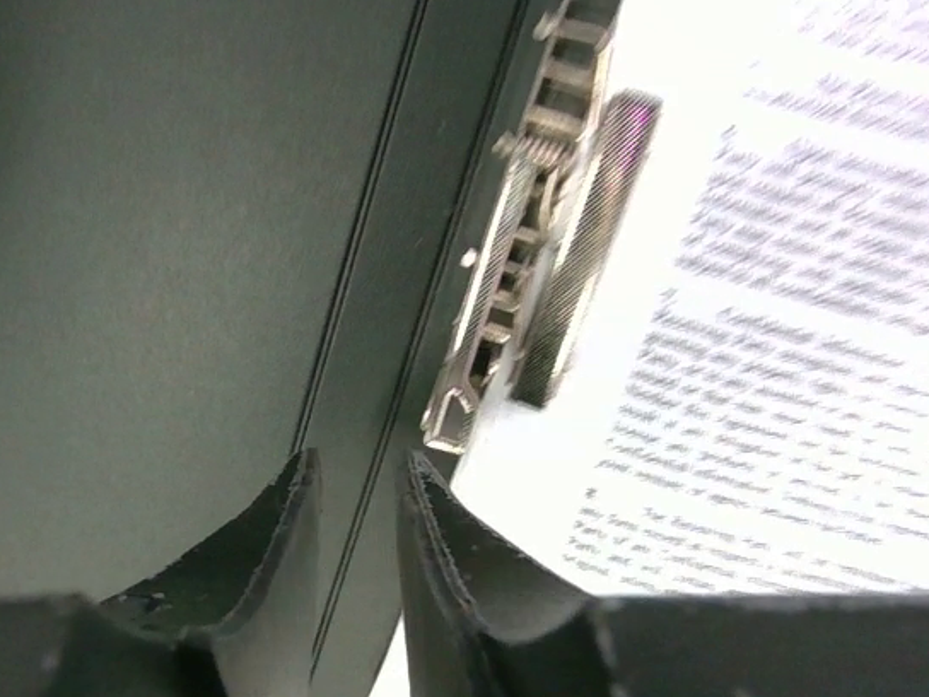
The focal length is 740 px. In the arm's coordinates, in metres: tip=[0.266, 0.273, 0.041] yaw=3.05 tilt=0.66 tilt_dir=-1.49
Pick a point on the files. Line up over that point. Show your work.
Files: at (839, 345)
Spot straight below the gripper: (375, 422)
Gap right in the picture ≈ 0.100 m
Gap up in the picture ≈ 0.021 m
Picture right, in the arm's axes = (cos(yaw), sin(yaw)) = (cos(3.05), sin(3.05)) = (-0.996, 0.091)
Picture up, in the arm's axes = (-sin(yaw), cos(yaw)) = (-0.091, -0.996)
Move = gap right · picture right + gap up · picture up = 0.100 · (-0.996, 0.091) + 0.021 · (-0.091, -0.996) = (-0.102, -0.012) m
Goal = tip + move = (0.266, 0.273) + (-0.102, -0.012) = (0.164, 0.261) m
Distance to move = √((-0.102)² + (-0.012)²) = 0.103 m
Lined up before moving (within 0.02 m)? 0.103 ≥ 0.02, so no
